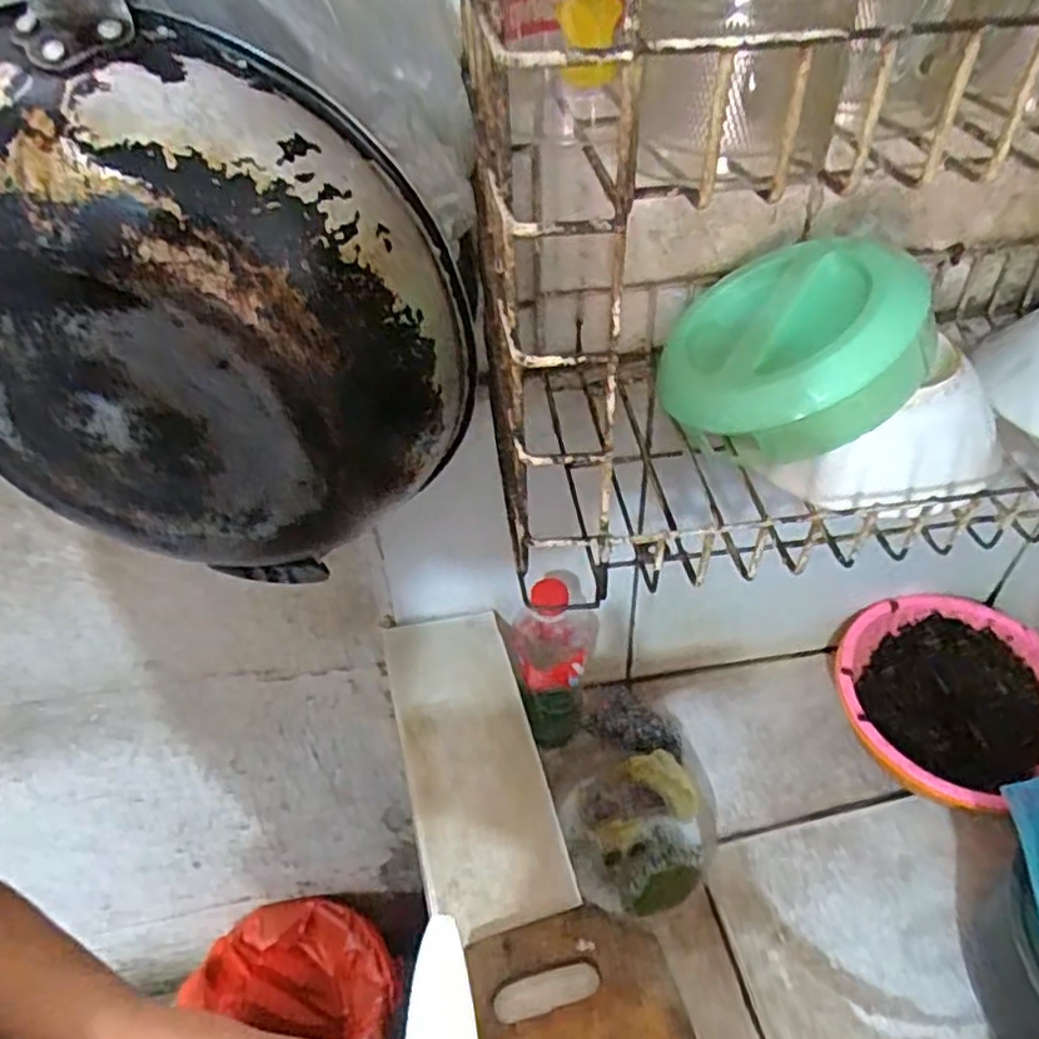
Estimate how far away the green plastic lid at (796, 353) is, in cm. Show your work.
Edge pixels: (660, 354), (937, 353)
Actual span ≈ 16.0 cm
Span in pixels = √((937 − 660)² + (354 − 353)²) = 277 px
Focal length ≈ 770 px
Distance = focal length × actual span ÷ span in pixels = 770 × 16.0 ÷ 277 = 44.5 cm
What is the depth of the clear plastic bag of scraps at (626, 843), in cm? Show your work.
Edge pixels: (635, 754), (635, 917)
Actual span ≈ 14.3 cm
Span in pixels = 917 − 754 = 163 px
Distance = focal length × actual span ÷ span in pixels = 770 × 14.3 ÷ 163 = 67.6 cm
